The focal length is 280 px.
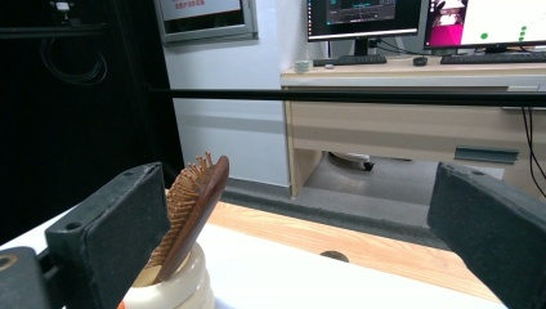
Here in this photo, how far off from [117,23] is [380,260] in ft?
4.886

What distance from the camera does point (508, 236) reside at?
0.065 meters

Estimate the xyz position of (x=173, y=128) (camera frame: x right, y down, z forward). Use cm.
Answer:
(-55.2, -14.6, 156.2)

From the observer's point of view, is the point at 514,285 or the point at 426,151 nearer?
the point at 514,285

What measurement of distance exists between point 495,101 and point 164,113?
1440 mm

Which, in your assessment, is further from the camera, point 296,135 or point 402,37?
point 402,37

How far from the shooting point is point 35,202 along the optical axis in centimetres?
127.1

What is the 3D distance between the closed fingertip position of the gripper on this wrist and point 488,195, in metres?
0.062

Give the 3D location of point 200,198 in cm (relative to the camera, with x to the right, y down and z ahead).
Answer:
(-5.9, 3.7, 23.0)

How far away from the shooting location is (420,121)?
1.244 metres

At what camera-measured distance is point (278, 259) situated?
41.9cm

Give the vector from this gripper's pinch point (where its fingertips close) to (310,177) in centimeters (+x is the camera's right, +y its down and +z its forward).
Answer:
(25.7, 15.0, 181.1)

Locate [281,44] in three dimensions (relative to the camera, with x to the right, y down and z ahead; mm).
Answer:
(46, -542, 1378)

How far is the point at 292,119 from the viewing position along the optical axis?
1.516m

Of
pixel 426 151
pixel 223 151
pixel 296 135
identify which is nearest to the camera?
pixel 426 151

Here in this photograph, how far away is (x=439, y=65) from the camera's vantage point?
48.20 inches

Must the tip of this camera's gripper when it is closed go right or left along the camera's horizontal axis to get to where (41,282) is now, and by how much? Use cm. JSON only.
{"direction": "left", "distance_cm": 5.0}

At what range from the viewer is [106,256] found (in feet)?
0.209

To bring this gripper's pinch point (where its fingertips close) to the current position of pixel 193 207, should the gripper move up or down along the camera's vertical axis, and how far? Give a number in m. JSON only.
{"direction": "down", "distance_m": 0.038}

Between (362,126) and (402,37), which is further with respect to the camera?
(402,37)

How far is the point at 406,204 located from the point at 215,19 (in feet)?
4.665

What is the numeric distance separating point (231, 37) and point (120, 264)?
1.497 meters

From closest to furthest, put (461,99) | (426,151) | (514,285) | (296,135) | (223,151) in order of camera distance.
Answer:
(514,285) < (461,99) < (426,151) < (296,135) < (223,151)

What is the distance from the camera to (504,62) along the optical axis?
113.3 centimetres

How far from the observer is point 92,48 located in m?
1.368

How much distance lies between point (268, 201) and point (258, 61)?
0.817m

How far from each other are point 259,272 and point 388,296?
0.562ft
